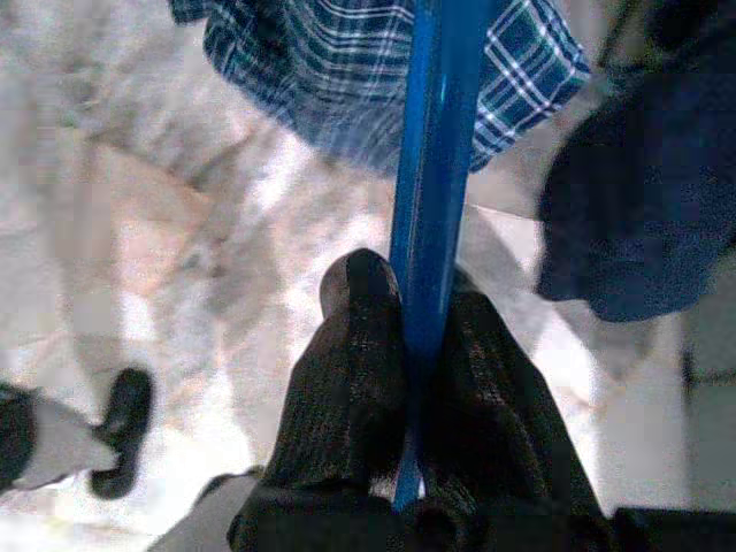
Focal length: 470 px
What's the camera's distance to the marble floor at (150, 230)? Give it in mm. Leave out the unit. 772
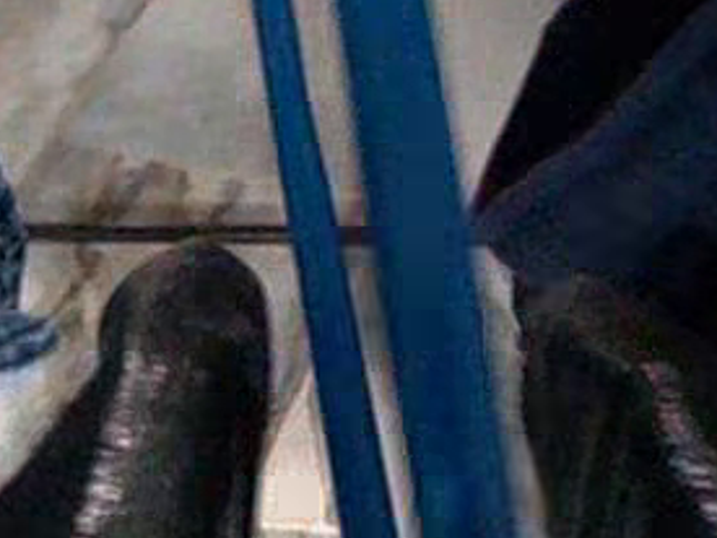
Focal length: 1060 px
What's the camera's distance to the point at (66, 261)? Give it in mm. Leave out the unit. 908
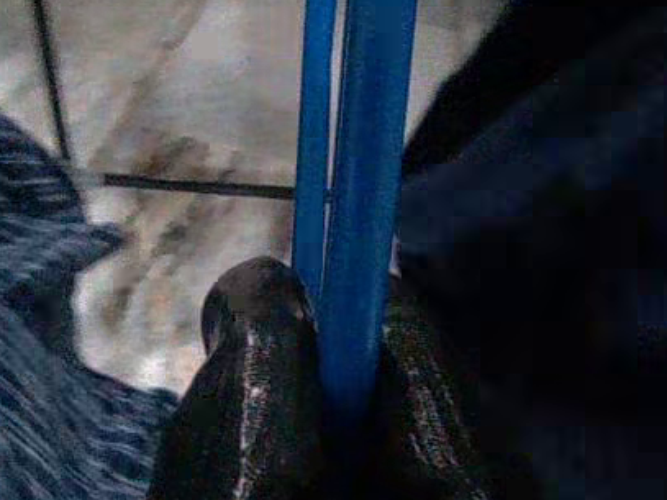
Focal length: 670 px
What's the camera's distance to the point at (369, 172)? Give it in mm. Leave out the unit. 64
